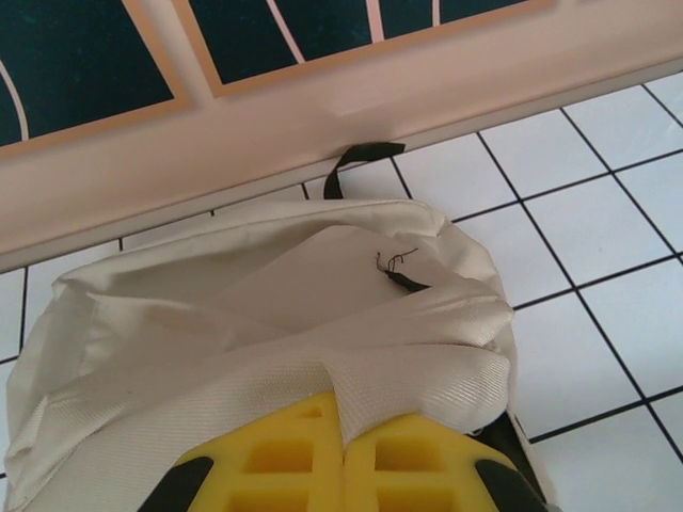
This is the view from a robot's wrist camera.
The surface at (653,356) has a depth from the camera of 34 cm.
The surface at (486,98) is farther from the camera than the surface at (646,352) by 13 cm.
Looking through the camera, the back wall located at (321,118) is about 43 cm away.
